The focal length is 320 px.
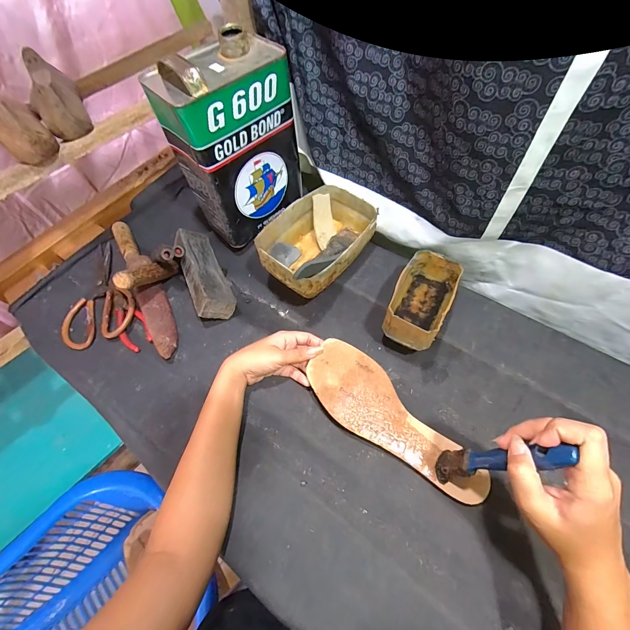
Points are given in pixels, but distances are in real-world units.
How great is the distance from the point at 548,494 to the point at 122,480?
0.726 meters

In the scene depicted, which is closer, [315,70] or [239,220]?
[239,220]

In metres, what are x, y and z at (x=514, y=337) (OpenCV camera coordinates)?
(0.278, 0.032, 0.437)

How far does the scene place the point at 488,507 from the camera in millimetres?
341

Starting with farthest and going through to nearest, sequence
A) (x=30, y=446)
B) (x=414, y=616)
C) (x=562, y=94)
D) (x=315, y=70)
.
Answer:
1. (x=30, y=446)
2. (x=315, y=70)
3. (x=562, y=94)
4. (x=414, y=616)

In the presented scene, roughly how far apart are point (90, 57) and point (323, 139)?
0.605 meters

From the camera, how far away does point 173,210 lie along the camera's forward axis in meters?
0.604

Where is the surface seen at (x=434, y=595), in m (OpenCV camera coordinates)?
(0.118, 0.277, 0.311)

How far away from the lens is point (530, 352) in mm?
426

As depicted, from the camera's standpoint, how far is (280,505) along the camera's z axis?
359 millimetres

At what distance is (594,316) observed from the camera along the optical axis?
0.606 m

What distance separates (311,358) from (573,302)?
0.553 m

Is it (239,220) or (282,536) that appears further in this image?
(239,220)

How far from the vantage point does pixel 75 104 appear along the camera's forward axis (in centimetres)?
42.3

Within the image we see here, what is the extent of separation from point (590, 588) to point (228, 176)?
1.786 feet

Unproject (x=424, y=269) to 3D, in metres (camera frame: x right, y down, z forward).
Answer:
(0.165, -0.069, 0.473)

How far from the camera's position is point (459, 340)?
1.460 ft

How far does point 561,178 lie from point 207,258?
555 mm

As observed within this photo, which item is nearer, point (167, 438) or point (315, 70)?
point (167, 438)

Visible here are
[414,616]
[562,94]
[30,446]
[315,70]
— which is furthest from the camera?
[30,446]

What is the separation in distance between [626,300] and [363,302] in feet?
1.530

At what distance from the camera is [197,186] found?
489 mm

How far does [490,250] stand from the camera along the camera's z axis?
61.3 centimetres
